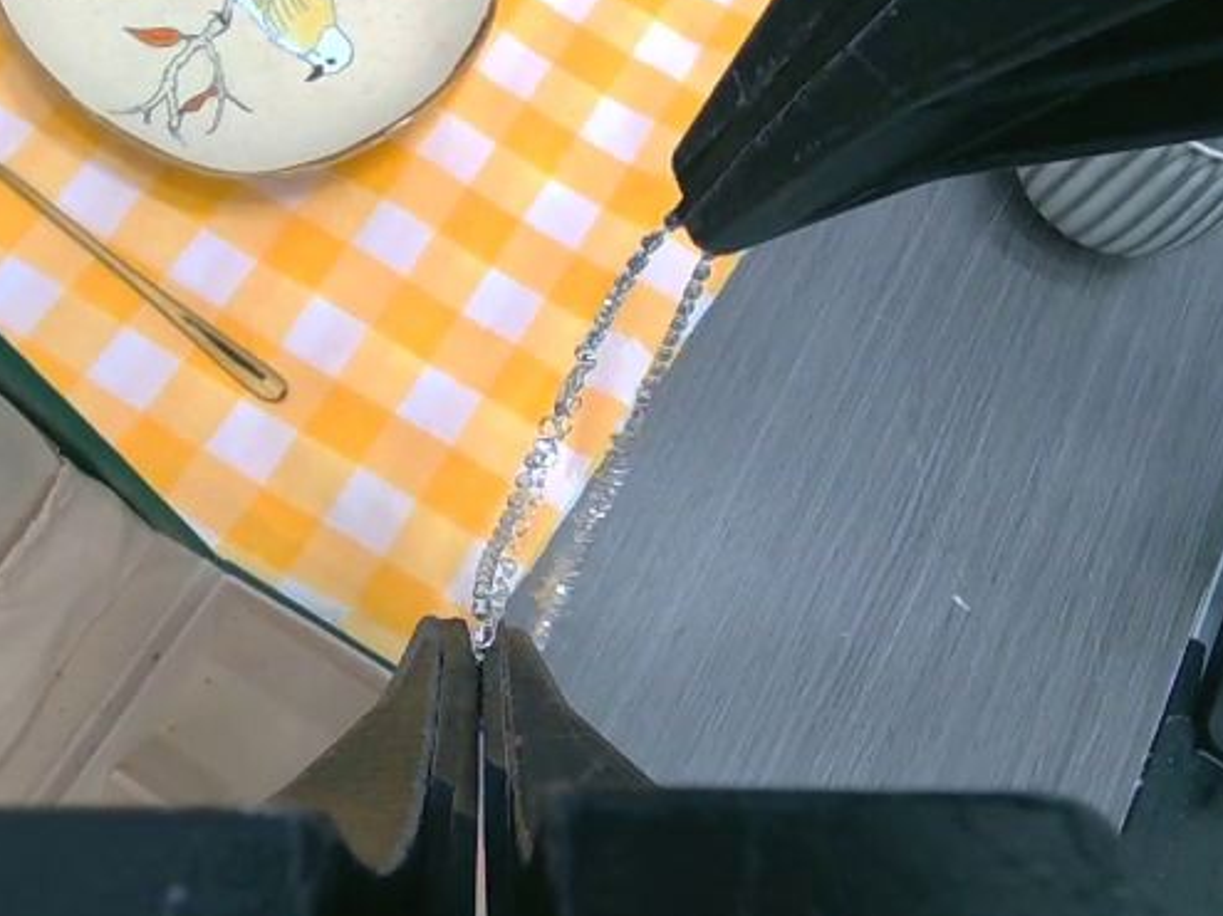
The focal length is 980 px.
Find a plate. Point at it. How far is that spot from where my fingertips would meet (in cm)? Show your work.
Where the fingertips would meet: pixel (475, 642), depth ≈ 14.9 cm
Plate: pixel (251, 48), depth ≈ 39.6 cm
Ahead = object depth - fingertip depth = 39.6 - 14.9 = 24.7 cm
Right of the fingertips ≈ -9.8 cm
Down from the fingertips ≈ -21.3 cm
Distance = √(ahead² + right² + down²) = √(24.7² + (-9.8)² + (-21.3)²) = 34.1 cm
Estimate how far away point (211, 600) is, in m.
0.294
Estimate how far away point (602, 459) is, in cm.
37.9
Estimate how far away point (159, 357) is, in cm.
36.7
